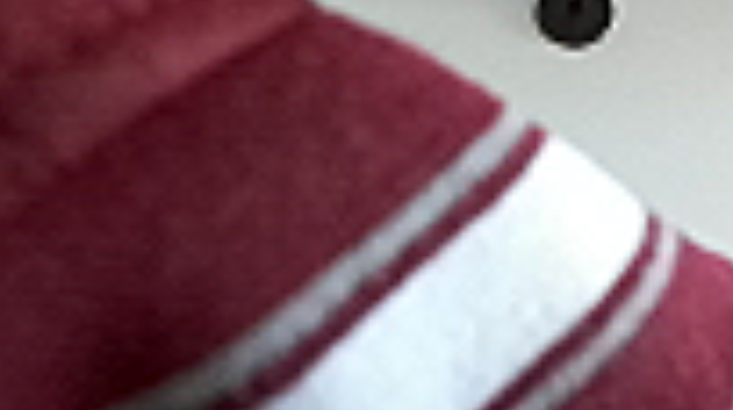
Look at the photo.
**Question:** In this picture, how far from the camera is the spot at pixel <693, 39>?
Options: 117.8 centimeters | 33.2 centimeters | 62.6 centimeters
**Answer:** 33.2 centimeters

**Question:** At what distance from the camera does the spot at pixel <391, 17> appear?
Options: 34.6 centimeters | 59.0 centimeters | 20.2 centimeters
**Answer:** 34.6 centimeters

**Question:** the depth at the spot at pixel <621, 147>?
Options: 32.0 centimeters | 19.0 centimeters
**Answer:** 32.0 centimeters

